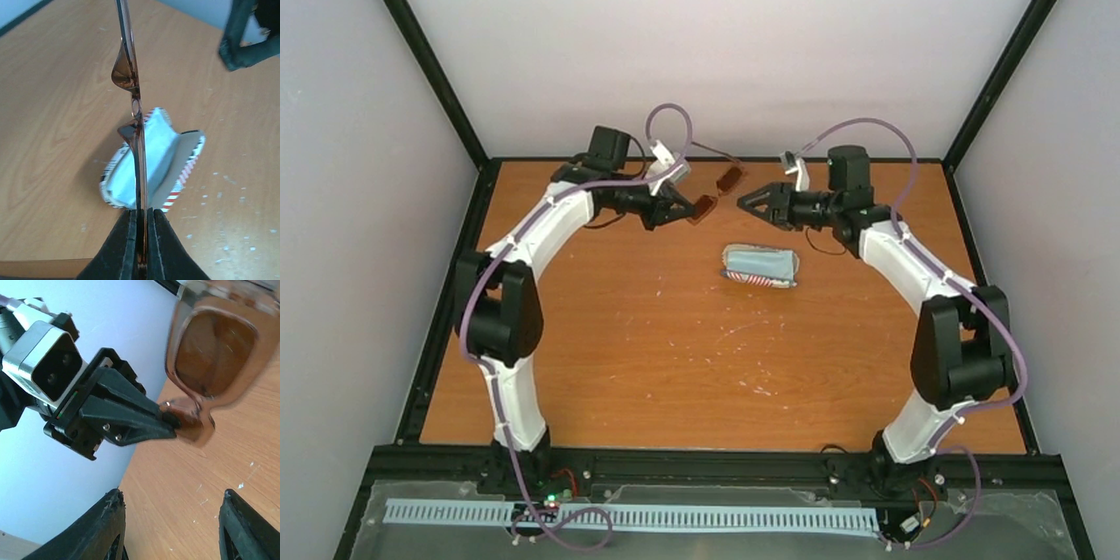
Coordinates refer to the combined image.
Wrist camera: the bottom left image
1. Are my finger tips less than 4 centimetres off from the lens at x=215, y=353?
No
